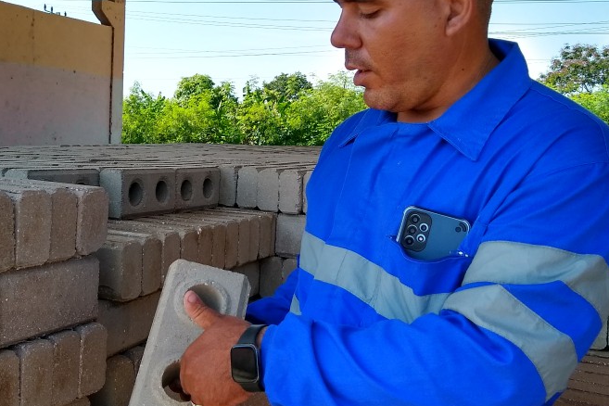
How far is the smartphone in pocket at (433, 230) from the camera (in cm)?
156.3
